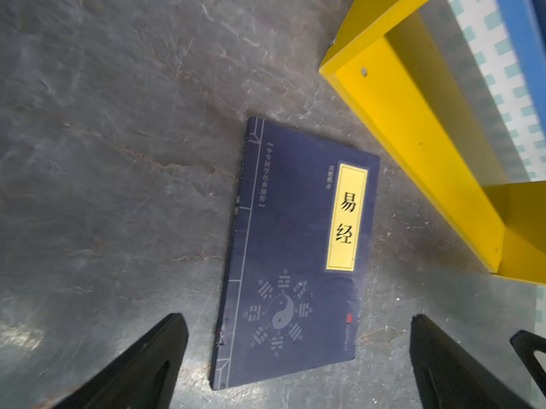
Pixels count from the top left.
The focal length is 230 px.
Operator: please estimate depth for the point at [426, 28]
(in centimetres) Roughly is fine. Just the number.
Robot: 31
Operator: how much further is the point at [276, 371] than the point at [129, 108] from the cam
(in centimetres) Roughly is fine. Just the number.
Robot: 3
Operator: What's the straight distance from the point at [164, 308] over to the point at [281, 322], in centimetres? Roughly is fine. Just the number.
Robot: 8
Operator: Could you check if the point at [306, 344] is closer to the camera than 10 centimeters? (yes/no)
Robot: no
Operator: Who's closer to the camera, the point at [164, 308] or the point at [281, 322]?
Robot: point at [164, 308]
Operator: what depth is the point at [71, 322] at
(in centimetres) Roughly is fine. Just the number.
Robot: 14
